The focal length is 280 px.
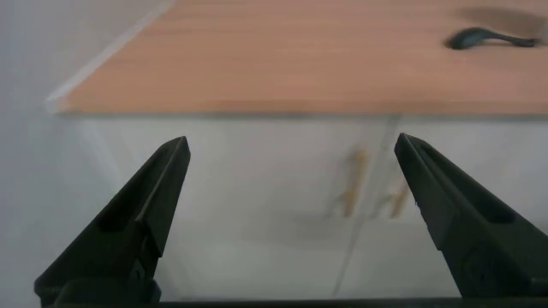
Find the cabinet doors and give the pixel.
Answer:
(282,205)

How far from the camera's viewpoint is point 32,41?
31.3cm

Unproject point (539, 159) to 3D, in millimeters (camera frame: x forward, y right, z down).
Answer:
(427, 410, 3)

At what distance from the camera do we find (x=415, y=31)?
1.722 feet

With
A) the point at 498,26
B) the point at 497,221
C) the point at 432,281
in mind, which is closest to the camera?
the point at 497,221

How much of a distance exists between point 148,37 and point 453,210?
0.553 meters

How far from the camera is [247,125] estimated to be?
361mm

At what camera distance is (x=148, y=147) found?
0.392 metres

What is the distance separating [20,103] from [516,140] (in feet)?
2.057

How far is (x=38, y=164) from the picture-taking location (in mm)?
324

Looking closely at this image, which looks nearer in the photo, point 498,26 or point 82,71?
point 82,71

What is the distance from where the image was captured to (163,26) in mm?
554

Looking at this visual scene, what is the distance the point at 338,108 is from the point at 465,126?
0.182m

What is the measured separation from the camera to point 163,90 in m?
0.360

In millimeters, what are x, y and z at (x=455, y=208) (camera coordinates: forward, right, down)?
(89, 59, 16)

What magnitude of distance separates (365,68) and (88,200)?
444 mm

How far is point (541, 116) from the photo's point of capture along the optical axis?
364 millimetres

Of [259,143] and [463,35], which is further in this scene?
[463,35]
